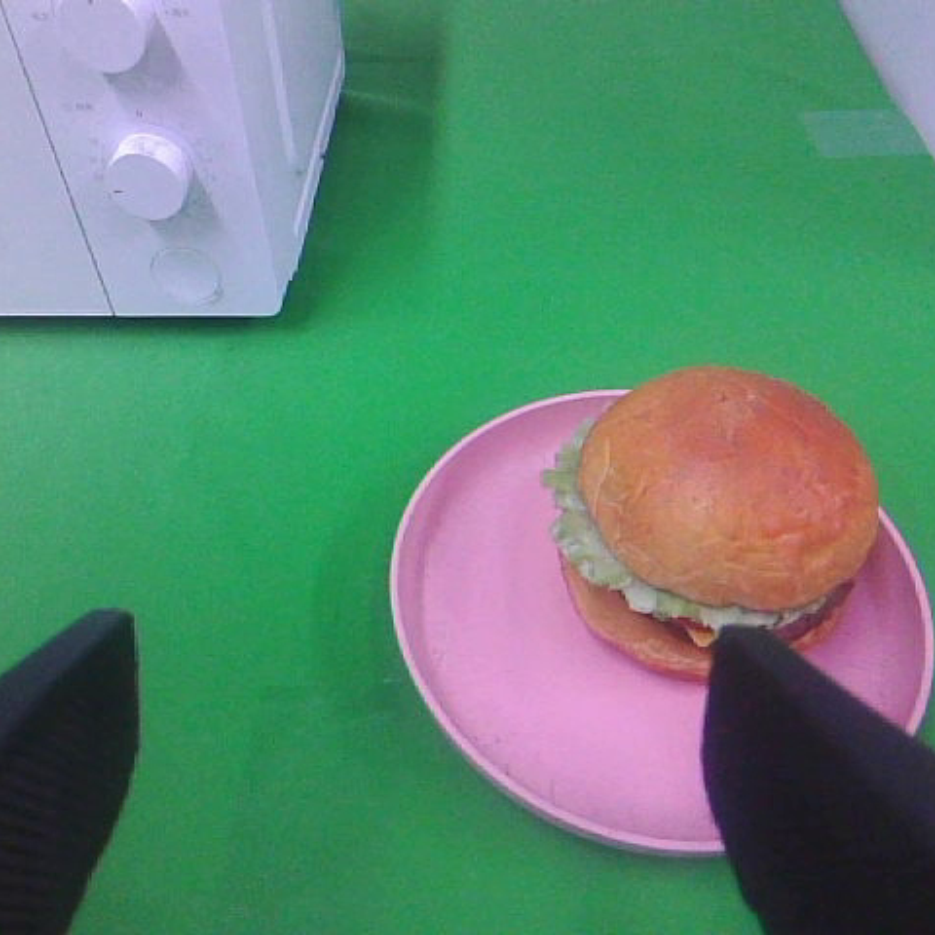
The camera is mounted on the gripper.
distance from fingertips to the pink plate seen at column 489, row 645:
11.0 inches
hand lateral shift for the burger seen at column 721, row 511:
right by 3.9 inches
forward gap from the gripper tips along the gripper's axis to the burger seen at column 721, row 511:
7.4 inches
